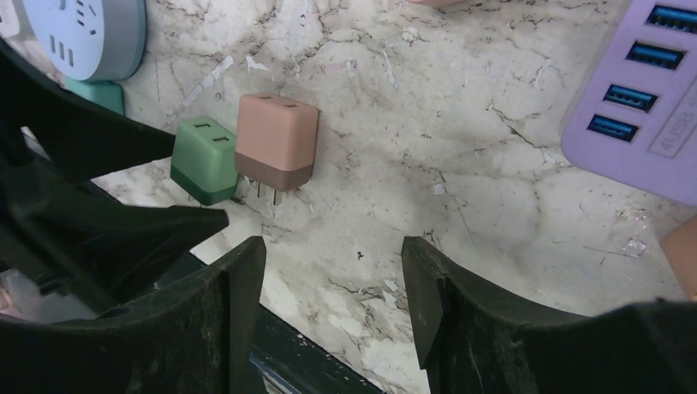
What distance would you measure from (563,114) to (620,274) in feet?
0.24

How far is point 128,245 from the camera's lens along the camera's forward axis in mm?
184

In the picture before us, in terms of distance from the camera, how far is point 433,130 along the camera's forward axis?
16.9cm

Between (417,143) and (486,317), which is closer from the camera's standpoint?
(486,317)

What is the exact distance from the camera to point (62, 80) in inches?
13.10

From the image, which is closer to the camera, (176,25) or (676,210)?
(676,210)

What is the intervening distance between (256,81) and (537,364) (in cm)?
20.6

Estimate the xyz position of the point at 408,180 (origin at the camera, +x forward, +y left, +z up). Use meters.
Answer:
(0.184, -0.030, 0.010)

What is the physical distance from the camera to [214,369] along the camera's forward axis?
0.294 feet

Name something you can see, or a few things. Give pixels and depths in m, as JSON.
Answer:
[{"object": "purple USB charger", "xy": [641, 98], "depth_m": 0.105}, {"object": "pink-brown plug adapter", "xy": [277, 141], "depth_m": 0.186}]

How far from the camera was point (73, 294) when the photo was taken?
16.9 cm

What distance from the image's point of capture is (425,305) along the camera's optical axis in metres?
0.11

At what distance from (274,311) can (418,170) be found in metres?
0.17

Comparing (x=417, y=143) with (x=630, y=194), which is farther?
(x=417, y=143)

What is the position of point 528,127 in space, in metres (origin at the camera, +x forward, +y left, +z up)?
(0.148, -0.074, 0.030)

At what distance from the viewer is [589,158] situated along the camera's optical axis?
0.12m

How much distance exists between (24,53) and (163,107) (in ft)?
0.72

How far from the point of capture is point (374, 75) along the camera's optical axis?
0.18m
